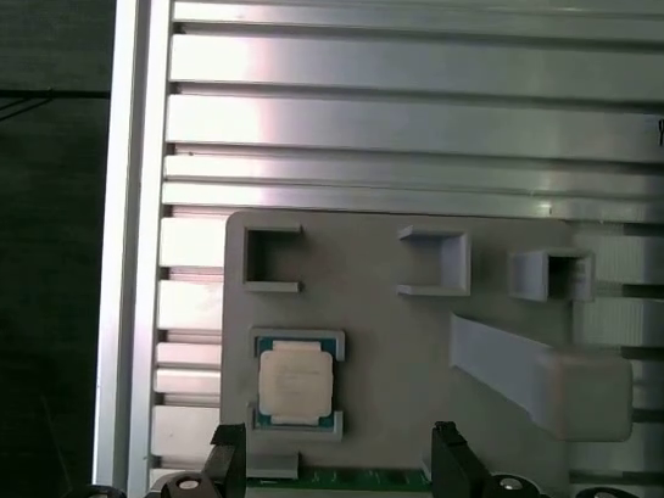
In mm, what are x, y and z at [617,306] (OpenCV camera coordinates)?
(183, 37, 316)

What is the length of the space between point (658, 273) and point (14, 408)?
4.268 feet

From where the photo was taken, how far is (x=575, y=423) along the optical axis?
16.3cm

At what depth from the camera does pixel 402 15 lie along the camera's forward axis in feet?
1.039

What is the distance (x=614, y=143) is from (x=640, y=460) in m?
0.204

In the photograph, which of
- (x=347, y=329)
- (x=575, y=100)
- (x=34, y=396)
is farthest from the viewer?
(x=34, y=396)

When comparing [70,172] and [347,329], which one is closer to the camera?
[347,329]

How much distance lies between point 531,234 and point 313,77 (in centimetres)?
17.1

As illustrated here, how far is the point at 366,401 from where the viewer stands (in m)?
0.299

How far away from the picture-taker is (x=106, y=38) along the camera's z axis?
116.5 centimetres

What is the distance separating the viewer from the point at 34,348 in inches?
43.94

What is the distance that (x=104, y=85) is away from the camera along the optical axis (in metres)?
1.159

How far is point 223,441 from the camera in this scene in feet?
0.437

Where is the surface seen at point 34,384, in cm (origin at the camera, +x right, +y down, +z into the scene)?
(-70.9, 32.3, 111.1)

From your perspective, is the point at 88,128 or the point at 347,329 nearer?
the point at 347,329

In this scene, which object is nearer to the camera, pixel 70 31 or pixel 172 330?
pixel 172 330

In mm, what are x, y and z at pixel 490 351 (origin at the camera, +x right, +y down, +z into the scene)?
(79, 51, 245)

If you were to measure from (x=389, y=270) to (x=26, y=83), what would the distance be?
4.071 ft

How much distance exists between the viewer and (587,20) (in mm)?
322

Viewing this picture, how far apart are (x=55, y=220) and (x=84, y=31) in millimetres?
478

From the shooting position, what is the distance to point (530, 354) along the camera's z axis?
0.187 meters

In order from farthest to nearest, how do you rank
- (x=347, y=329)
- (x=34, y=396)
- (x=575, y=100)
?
1. (x=34, y=396)
2. (x=575, y=100)
3. (x=347, y=329)

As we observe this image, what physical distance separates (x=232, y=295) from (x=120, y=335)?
3.05 inches
